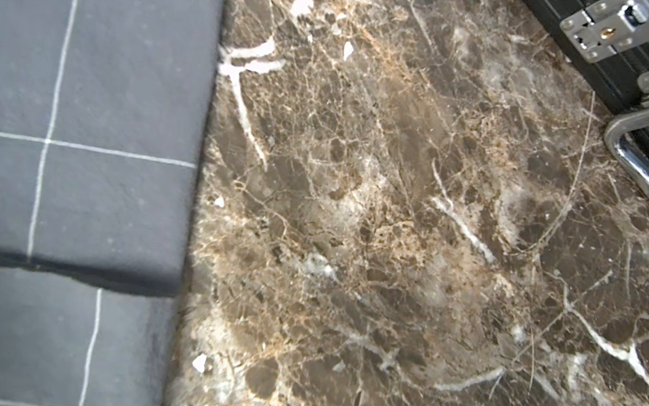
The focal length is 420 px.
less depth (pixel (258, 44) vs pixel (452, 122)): pixel (258, 44)
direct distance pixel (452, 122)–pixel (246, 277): 13.3 centimetres
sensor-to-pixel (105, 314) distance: 17.4 centimetres
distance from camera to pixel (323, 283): 20.4 centimetres
